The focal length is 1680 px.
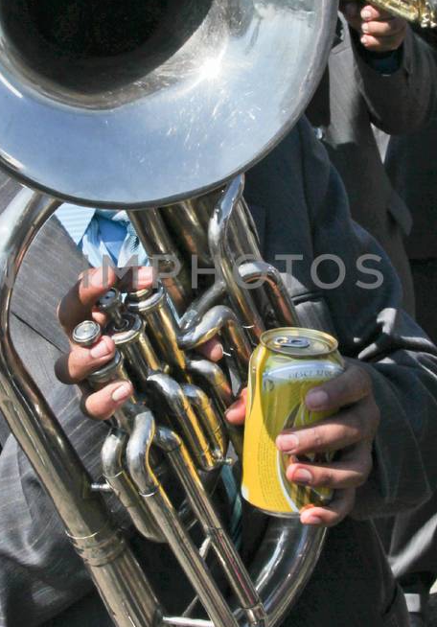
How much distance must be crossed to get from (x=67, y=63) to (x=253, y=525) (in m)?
0.57

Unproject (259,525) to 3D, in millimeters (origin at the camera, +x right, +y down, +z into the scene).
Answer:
(46, 239, 1899)

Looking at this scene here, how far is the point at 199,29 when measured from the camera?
1.71 m

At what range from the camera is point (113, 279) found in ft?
5.39

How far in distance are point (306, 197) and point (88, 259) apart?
0.33 m

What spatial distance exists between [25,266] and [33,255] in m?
0.01

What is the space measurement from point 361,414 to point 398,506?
202mm

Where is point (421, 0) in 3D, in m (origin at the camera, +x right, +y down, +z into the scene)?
(0.38, -0.59, 3.15)

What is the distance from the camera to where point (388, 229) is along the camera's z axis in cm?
358

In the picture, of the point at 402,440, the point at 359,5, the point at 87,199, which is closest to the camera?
the point at 87,199

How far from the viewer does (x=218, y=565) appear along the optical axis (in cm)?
178

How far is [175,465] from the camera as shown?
5.52ft

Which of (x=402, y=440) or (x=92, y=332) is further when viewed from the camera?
(x=402, y=440)

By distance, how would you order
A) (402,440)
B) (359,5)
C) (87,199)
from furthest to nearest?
(359,5)
(402,440)
(87,199)

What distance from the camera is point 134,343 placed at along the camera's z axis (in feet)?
5.46

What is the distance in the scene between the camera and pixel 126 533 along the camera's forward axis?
175 cm

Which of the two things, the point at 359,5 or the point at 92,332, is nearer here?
the point at 92,332

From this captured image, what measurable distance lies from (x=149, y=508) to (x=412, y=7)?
5.73 ft

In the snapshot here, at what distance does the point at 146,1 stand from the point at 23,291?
1.14 feet

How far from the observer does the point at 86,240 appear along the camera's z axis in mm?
1885

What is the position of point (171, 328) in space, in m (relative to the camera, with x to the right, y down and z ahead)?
(-0.05, 0.01, 1.68)

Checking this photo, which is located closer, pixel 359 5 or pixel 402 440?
pixel 402 440

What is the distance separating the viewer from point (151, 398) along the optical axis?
5.53 feet
